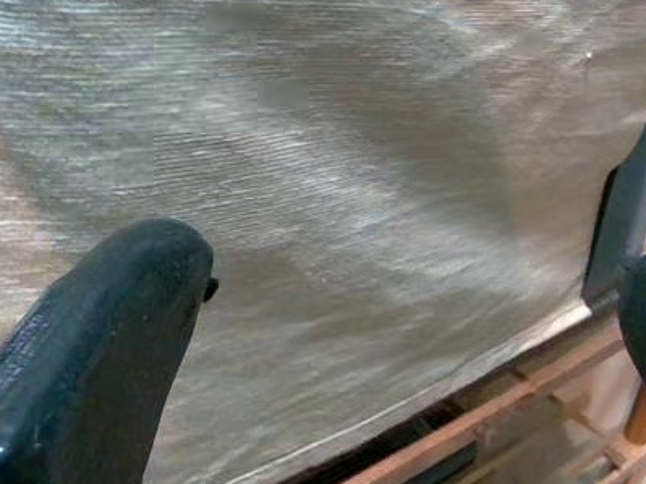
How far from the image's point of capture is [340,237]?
0.828 feet

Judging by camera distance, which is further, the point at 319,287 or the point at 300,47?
the point at 319,287

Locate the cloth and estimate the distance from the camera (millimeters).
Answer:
[329, 63], 218 millimeters

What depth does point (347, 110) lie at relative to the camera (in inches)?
9.10

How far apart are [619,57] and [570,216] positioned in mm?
95

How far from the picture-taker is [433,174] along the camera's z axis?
272 mm

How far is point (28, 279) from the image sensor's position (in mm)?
198

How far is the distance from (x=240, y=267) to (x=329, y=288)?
44mm

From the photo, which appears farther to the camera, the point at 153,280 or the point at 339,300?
the point at 339,300

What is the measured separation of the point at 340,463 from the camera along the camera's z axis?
334 millimetres

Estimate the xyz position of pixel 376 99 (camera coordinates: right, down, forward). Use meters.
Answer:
(0.019, -0.052, 0.235)

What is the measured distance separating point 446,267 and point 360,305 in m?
0.050

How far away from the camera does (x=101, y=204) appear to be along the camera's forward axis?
0.643ft

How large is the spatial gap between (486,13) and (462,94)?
33mm

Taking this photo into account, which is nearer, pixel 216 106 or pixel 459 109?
pixel 216 106

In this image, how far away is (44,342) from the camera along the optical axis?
0.066 meters

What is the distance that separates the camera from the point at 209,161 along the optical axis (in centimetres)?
20.7

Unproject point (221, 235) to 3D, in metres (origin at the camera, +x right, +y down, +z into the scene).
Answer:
(-0.034, -0.003, 0.221)
